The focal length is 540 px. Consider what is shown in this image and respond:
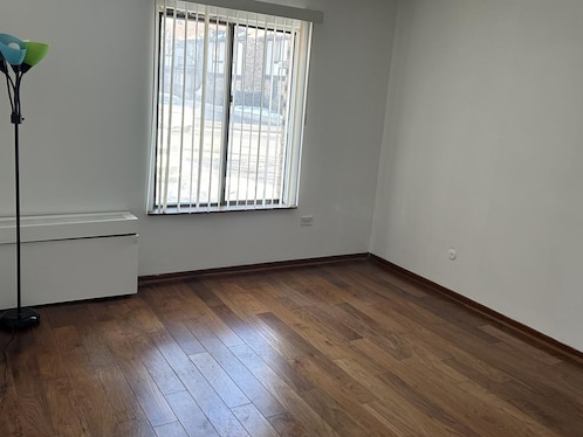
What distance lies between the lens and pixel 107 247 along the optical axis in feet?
12.3

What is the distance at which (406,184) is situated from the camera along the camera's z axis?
476cm

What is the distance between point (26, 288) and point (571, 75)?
3.76m

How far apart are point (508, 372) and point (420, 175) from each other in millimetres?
1849

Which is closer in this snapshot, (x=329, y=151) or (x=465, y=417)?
(x=465, y=417)

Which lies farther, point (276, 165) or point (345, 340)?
point (276, 165)

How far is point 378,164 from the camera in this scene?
5029 millimetres

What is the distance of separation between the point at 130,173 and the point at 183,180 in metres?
0.38

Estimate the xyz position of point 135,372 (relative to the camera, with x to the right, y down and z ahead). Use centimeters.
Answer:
(-84, 82, 297)

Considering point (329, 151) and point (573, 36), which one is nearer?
point (573, 36)

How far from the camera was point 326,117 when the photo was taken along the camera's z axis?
4606mm

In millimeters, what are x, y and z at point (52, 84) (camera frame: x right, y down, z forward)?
(-1561, -875, 3545)

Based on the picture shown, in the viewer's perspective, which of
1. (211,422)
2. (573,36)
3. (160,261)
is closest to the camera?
(211,422)

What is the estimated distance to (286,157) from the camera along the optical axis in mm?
4539

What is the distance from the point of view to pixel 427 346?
3546 millimetres

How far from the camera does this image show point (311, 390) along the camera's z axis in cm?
292

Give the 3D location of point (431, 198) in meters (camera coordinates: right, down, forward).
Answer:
(1.17, -0.17, 4.52)

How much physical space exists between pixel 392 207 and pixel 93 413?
3.14 meters

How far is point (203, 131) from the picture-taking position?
4.02 metres

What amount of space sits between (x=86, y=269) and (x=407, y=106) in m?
2.90

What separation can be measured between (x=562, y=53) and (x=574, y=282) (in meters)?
1.49

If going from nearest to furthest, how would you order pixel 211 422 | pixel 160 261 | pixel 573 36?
pixel 211 422
pixel 573 36
pixel 160 261

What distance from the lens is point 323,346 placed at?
11.2 ft
